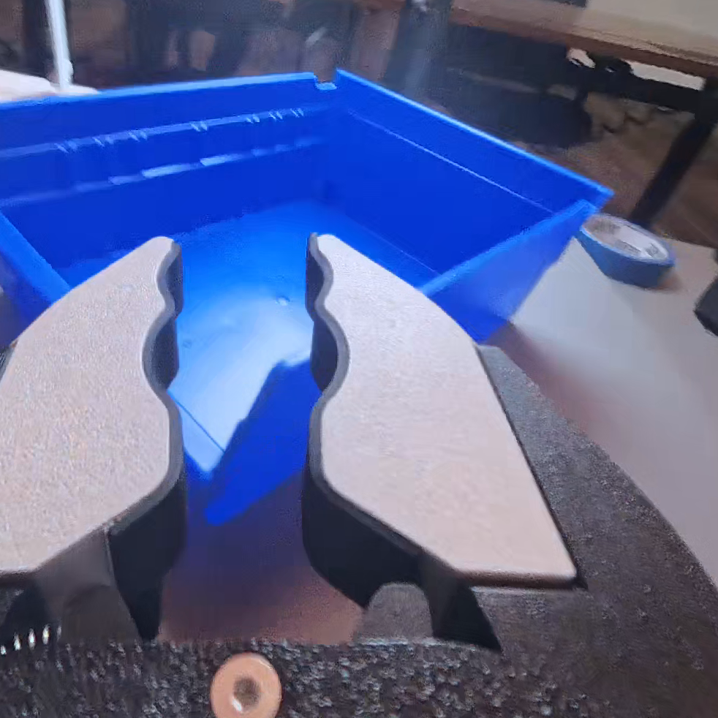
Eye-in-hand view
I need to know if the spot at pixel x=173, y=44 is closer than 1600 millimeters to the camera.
No.
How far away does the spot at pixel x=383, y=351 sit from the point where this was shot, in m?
Approximately 0.096 meters.
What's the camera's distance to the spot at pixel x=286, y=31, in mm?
Approximately 1629 millimeters.
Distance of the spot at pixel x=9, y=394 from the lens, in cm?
Approximately 7.8 centimeters.
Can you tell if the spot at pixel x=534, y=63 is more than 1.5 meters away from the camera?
Yes.
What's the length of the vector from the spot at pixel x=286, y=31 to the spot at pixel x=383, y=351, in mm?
Approximately 1833 millimeters.
